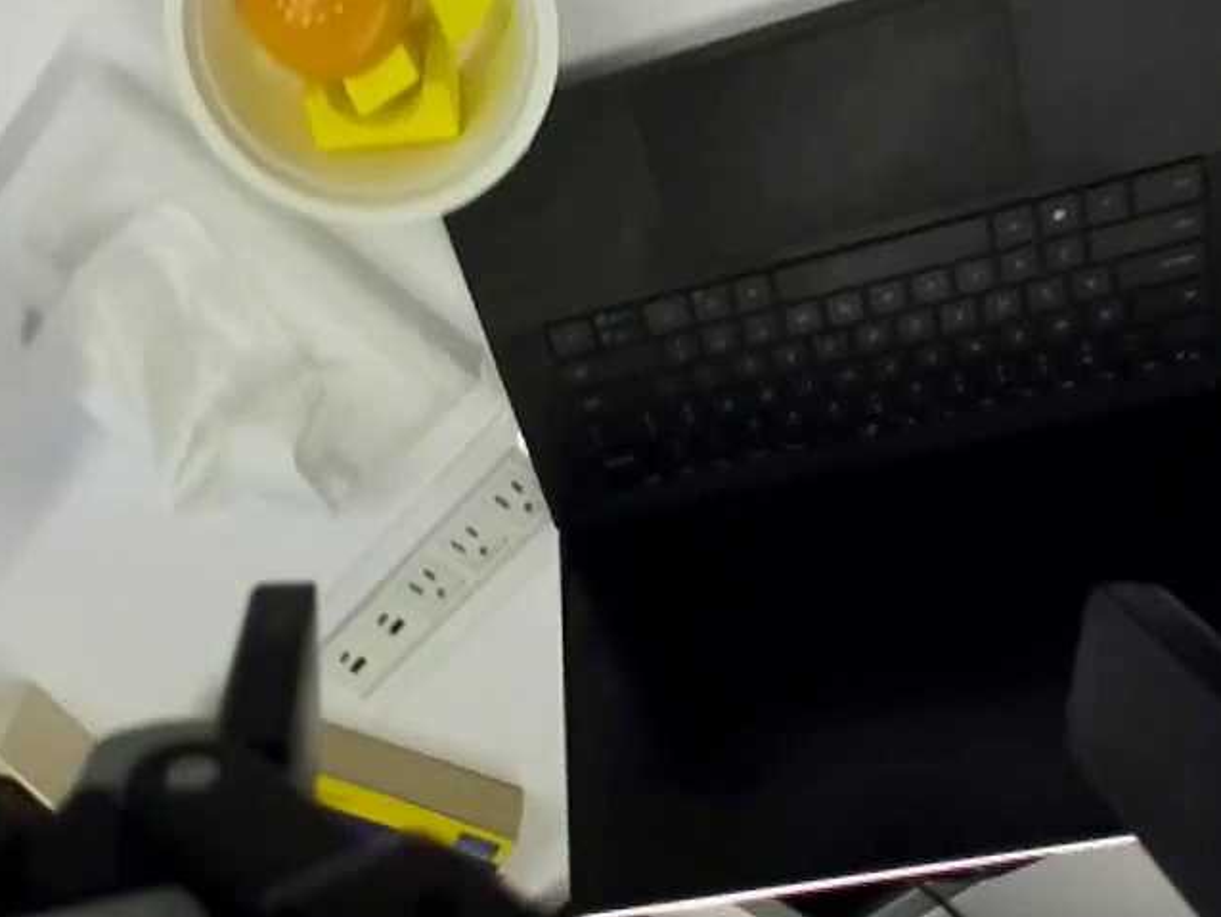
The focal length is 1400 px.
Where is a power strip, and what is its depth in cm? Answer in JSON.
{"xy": [490, 523], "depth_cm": 73.3}
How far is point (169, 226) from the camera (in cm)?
65.1
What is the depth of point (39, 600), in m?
0.797
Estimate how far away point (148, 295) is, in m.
0.667
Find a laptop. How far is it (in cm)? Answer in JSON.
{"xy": [865, 249], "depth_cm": 61.8}
